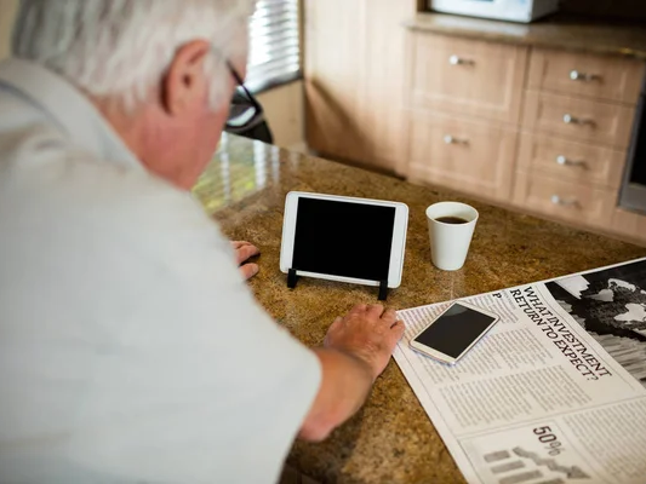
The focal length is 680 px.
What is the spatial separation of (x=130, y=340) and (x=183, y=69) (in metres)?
0.30

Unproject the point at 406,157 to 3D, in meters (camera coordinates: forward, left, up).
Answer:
(3.45, -0.42, 0.43)

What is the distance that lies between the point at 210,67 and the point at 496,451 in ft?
1.90

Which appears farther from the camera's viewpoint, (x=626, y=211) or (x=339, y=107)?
(x=339, y=107)

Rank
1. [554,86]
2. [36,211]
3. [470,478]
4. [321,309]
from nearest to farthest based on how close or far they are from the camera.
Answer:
[36,211], [470,478], [321,309], [554,86]

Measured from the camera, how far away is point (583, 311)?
3.63 ft

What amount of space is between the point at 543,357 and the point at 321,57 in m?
2.86

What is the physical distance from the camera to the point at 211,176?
5.32 feet

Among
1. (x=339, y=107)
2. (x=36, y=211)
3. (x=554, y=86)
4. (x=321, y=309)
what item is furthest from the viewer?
(x=339, y=107)

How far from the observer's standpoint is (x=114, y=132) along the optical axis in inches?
28.8

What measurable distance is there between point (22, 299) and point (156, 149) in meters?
0.24

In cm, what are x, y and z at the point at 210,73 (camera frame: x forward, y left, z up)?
(77, 13, 19)

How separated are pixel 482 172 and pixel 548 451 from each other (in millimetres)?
2447

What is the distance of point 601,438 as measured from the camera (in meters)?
0.86

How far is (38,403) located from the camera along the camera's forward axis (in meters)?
0.66

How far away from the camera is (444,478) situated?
819 mm

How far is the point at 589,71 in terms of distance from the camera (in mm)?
2678

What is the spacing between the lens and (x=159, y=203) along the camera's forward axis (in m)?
0.66

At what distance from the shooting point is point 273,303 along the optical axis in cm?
115

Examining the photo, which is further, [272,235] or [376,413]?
[272,235]

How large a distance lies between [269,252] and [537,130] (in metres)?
1.97

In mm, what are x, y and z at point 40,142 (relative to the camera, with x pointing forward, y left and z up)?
(679, 285, 101)
